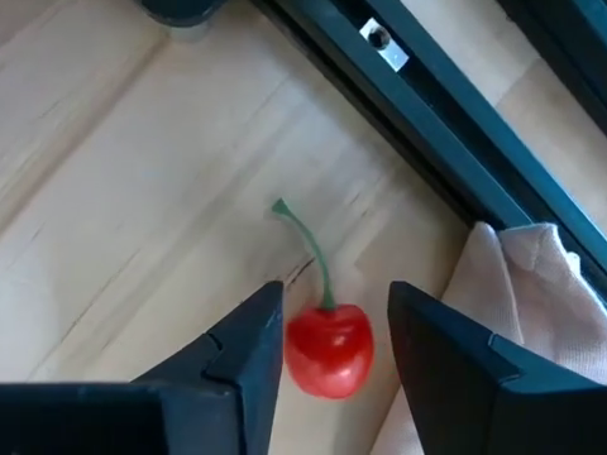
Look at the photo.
What's the distance to point [73, 143] from the camera position?
~10.7 cm

please estimate depth for point [380, 36]
~10.4 cm

does point [302, 207] exceed 20 cm in distance from the camera
Return a boolean.
False

what is distance between point [52, 167] and point [380, 36]
~9.1 cm

Point [310, 46] from point [154, 187], distance?
~5.8 cm

